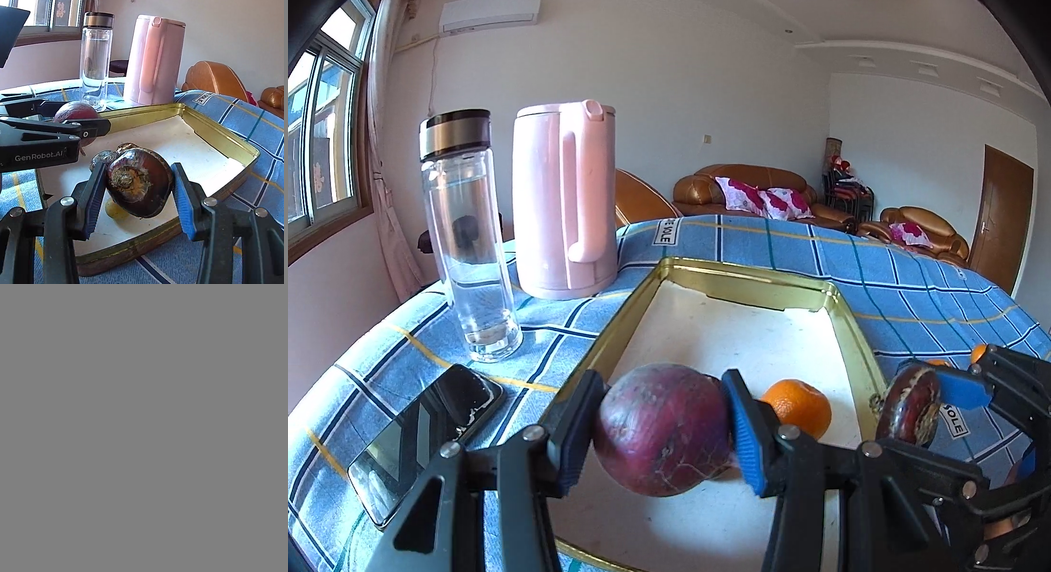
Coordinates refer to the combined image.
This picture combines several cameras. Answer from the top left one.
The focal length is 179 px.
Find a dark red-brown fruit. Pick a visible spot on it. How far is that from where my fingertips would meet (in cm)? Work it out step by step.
Where the fingertips would meet: at (138, 170), depth ≈ 12.9 cm
Dark red-brown fruit: at (139, 182), depth ≈ 9.8 cm
Ahead = object depth - fingertip depth = 9.8 - 12.9 = -3.1 cm
Right of the fingertips ≈ 0.0 cm
Down from the fingertips ≈ -0.1 cm
Total distance = √(ahead² + right² + down²) = √((-3.1)² + 0.0² + (-0.1)²) = 3.1 cm
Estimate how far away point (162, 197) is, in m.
0.10
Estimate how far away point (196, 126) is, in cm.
33.7
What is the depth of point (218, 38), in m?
2.05
